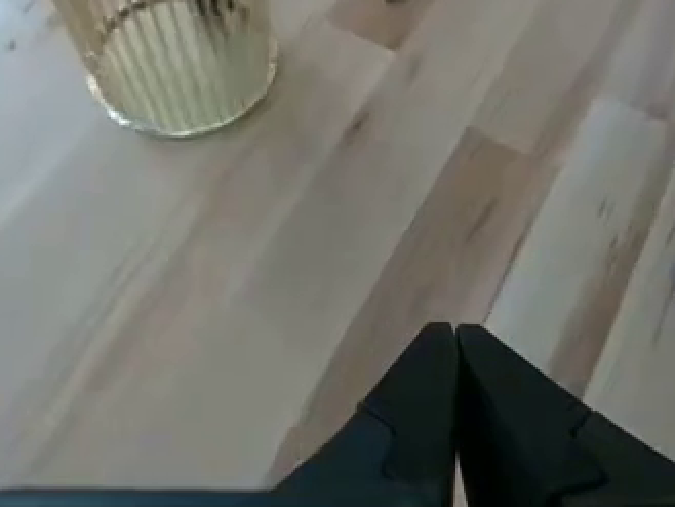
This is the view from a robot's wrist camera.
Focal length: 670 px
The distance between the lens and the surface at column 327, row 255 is 10.2 in.
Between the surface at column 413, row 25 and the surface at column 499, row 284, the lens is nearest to the surface at column 499, row 284.
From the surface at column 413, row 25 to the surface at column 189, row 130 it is 4.5 in.
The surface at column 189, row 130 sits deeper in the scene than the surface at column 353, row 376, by 1.4 in.
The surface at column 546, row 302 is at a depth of 9.9 in.
